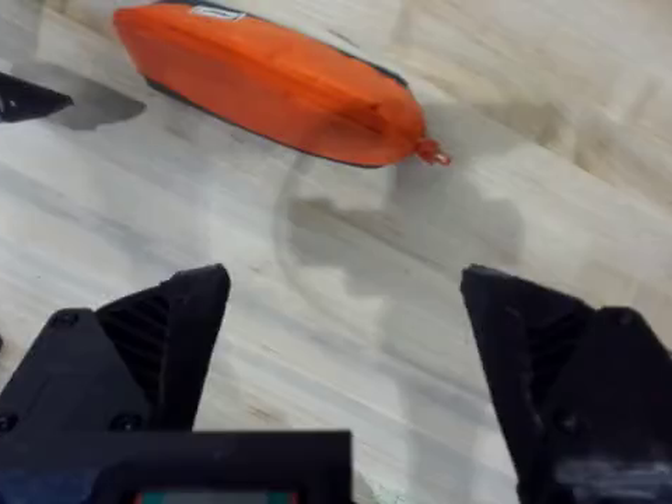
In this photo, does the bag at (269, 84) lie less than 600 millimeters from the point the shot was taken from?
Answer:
Yes
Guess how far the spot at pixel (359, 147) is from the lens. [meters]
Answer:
0.378 meters
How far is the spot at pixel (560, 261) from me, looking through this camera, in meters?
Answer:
0.447 meters
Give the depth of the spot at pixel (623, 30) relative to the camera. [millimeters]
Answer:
406 millimeters
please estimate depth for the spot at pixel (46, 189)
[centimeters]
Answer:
45.1 centimeters
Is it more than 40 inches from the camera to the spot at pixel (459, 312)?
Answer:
No
